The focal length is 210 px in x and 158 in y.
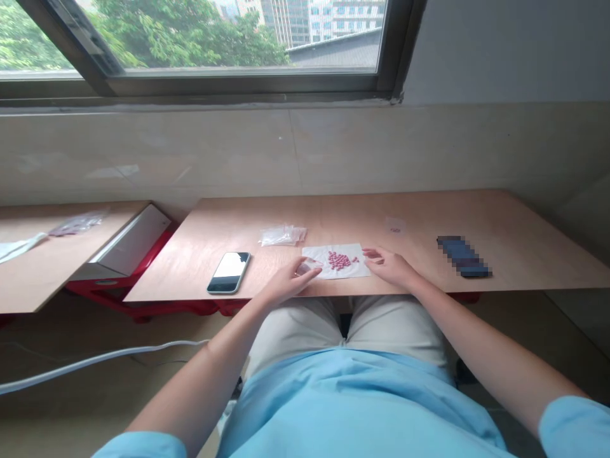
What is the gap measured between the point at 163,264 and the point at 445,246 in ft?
2.621

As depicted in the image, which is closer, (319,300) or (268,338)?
(268,338)

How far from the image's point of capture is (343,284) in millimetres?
503

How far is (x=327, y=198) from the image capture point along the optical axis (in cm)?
78.9

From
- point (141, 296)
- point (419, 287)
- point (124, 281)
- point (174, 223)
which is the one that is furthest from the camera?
point (174, 223)

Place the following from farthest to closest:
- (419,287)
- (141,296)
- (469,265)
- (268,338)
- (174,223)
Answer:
(174,223) > (141,296) > (469,265) > (268,338) > (419,287)

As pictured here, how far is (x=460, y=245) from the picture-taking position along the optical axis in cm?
54.2

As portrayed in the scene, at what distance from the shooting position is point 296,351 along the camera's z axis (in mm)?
406

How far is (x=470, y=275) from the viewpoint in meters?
0.477

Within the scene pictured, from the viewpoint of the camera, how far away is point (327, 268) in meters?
0.543

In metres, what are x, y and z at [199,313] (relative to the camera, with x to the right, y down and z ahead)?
(-0.527, 0.572, 1.118)

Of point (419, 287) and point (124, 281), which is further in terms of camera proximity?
point (124, 281)

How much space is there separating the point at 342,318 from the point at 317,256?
257 millimetres

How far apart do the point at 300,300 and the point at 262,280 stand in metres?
0.118

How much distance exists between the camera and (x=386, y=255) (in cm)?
43.2

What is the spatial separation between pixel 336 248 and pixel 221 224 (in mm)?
409

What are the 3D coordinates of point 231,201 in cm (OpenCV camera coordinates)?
(-27.9, -14.0, 84.9)

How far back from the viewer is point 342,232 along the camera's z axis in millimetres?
650

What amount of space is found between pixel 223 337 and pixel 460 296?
3.653 feet

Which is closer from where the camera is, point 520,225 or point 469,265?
point 469,265

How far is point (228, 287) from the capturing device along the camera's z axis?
534 mm

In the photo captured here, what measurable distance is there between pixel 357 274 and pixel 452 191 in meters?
0.584

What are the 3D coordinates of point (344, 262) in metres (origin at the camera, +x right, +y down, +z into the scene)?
(0.109, 0.122, 0.550)
